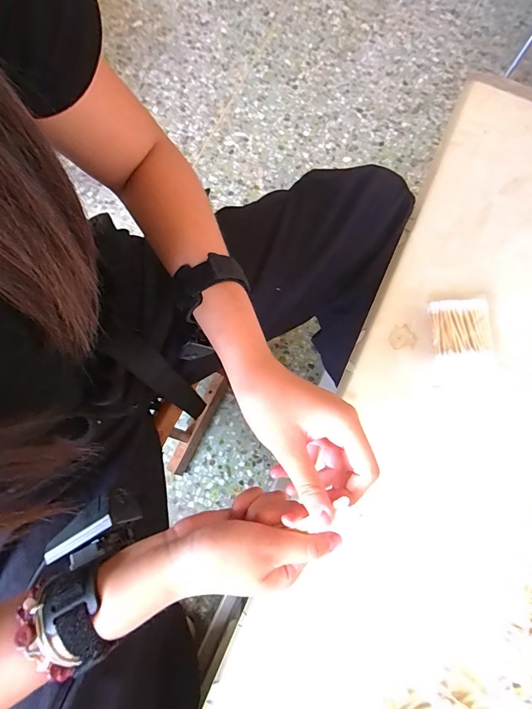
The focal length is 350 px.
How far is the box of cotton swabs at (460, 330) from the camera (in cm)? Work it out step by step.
Edge pixels: (431, 327), (491, 327)
Real size ~ 6.6 cm
Apparent size = 491 - 431 = 60 px
Distance from the camera = focal length * real size / apparent size = 350 * 6.6 / 60 = 38.5 cm
